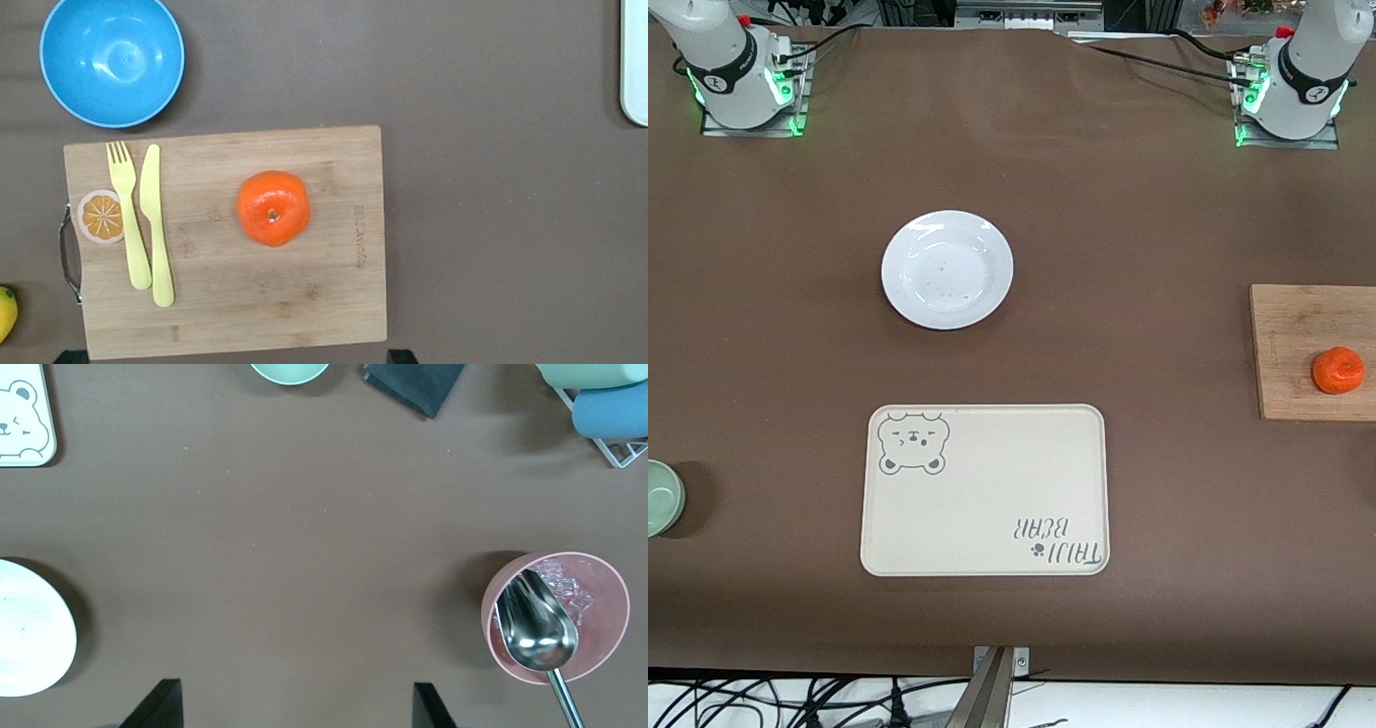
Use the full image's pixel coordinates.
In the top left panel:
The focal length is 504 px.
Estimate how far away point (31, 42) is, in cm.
51.7
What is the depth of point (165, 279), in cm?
53.4
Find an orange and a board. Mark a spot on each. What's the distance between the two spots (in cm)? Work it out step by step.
Orange: pixel (274, 207), depth ≈ 47.3 cm
Board: pixel (228, 296), depth ≈ 54.2 cm
Offset across the image ≈ 11.1 cm
Depth offset = 54.2 - 47.3 = 6.9 cm
Total distance = √(offset across the image² + depth offset²) = √(11.1² + 6.9²) = 13.1 cm
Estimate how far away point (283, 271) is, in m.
0.54
